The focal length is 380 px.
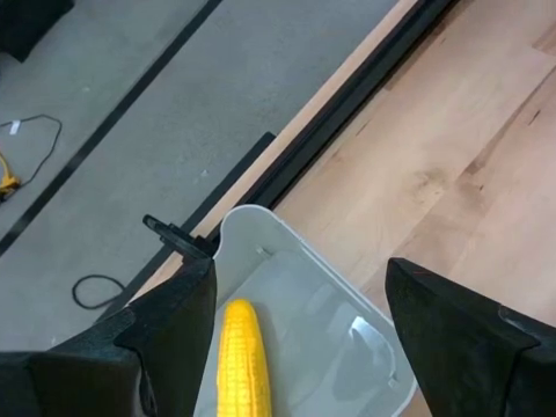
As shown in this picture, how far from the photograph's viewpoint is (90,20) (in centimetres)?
199.9

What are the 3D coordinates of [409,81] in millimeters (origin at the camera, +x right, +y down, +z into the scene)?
(110, -106, 319)

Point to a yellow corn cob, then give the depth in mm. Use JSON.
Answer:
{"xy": [241, 359], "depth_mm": 247}

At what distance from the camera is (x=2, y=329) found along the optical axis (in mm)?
1458

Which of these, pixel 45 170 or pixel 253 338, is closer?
pixel 253 338

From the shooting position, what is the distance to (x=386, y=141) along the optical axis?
1.005 feet

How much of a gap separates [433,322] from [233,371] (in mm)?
194

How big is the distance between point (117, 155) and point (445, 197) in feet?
5.08

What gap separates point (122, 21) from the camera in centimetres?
190.5

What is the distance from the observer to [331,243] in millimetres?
291

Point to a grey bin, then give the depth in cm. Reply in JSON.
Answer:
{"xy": [311, 319], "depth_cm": 27.4}

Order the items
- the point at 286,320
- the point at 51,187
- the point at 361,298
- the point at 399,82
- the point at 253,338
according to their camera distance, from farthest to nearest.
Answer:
1. the point at 51,187
2. the point at 399,82
3. the point at 286,320
4. the point at 253,338
5. the point at 361,298

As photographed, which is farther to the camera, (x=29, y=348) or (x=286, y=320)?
(x=29, y=348)

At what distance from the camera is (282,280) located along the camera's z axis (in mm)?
289

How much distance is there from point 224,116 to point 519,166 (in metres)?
1.30

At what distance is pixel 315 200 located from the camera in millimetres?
307

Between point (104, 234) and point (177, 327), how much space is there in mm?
1531

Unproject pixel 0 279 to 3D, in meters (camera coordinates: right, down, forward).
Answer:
(-1.190, 0.306, 1.556)

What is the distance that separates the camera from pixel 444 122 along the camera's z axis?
0.30 metres
